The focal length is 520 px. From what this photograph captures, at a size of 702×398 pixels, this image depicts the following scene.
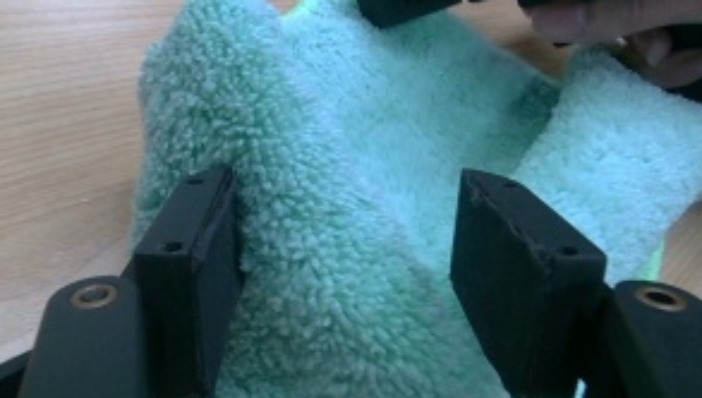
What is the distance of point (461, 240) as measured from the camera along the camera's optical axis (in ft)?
0.349

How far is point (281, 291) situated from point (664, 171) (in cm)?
14.4

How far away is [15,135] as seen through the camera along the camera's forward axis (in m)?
0.138

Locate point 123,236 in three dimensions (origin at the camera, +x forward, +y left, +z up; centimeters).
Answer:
(13.4, 6.1, -1.0)

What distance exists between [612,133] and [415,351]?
4.94 inches

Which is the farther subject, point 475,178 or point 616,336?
point 475,178

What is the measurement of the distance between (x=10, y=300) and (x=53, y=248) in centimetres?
1.6

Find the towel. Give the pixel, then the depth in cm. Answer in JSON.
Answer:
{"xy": [370, 121], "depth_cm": 18.4}

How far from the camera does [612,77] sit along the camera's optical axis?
0.661 ft

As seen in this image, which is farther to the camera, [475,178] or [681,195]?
[681,195]

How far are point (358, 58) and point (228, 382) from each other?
0.132 metres

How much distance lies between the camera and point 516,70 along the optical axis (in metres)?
0.229

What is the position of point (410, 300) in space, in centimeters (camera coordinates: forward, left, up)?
(10.4, -1.2, -2.0)

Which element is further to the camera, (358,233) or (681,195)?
(681,195)

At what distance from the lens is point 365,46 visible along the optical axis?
20.1cm

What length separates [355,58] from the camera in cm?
19.5

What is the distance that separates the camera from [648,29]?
0.187m

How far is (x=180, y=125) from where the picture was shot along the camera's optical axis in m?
0.114
